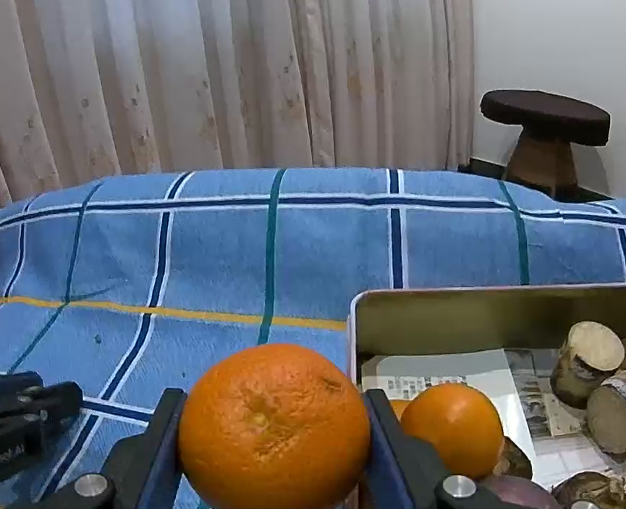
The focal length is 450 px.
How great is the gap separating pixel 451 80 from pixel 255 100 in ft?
4.13

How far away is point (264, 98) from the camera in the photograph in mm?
1270

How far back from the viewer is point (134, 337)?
0.26 m

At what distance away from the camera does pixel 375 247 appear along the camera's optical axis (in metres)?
0.27

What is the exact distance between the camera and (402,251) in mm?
262

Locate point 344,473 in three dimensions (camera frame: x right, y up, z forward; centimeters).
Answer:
(0.8, -4.9, 9.0)

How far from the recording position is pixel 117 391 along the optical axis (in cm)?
22.1

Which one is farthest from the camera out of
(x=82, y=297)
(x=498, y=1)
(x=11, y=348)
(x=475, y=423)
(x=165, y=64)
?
(x=498, y=1)

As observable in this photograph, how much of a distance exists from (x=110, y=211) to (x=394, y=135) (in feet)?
5.63

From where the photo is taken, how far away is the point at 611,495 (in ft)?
0.40

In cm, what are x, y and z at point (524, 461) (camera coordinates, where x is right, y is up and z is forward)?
(8.7, -8.0, 15.0)

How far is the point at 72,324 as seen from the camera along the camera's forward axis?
0.885 feet

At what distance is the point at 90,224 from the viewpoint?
1.013 ft

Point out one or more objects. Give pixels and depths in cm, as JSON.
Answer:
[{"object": "smaller orange fruit", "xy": [454, 428], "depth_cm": 12.8}, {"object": "large round orange fruit", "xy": [275, 435], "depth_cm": 8.7}]

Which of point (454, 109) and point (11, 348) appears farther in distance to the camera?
point (454, 109)

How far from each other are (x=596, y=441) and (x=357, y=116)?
1.56 meters

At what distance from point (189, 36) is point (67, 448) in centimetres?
108.5
